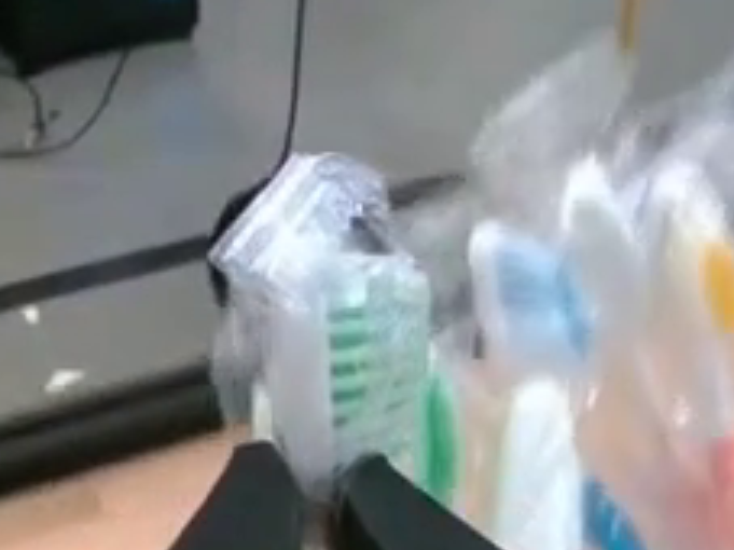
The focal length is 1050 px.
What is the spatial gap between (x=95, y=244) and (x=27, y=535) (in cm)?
155.8

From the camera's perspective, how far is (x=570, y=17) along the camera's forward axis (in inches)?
104.16

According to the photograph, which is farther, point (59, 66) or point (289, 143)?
point (59, 66)

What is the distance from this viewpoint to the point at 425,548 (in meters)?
0.082

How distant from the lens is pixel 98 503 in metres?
0.336

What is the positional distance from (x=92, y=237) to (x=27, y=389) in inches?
15.19

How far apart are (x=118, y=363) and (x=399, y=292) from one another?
1.556 m

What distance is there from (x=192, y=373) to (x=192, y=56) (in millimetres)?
2138

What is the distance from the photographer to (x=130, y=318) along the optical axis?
168.9 centimetres

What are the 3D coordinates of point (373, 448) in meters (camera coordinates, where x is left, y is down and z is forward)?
(0.000, 0.017, 0.106)

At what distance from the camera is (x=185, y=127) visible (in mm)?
2154

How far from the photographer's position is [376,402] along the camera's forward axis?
0.106 meters

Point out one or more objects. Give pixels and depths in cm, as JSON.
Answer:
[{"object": "wrapped green toothbrush", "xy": [344, 344], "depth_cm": 10.3}]

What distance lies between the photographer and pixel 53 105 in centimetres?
220.2

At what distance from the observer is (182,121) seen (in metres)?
2.177

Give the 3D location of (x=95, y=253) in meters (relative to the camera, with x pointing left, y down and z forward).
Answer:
(0.482, -0.037, 1.811)
